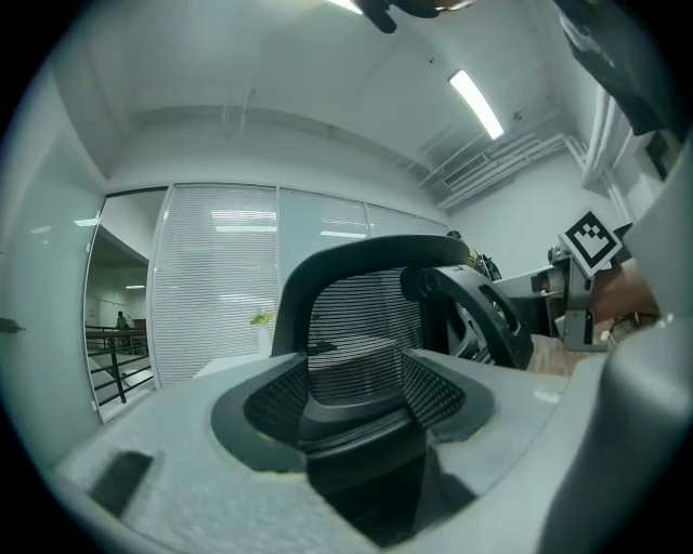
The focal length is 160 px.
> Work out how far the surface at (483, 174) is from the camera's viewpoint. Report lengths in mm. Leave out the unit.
2110
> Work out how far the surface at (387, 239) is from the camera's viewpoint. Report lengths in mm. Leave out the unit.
127
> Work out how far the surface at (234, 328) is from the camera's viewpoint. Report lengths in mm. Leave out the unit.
1079
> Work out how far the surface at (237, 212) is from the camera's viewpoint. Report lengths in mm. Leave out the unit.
1265
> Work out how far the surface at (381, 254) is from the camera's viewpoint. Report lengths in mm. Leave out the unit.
131
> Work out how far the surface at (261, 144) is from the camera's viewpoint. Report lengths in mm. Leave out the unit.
1485
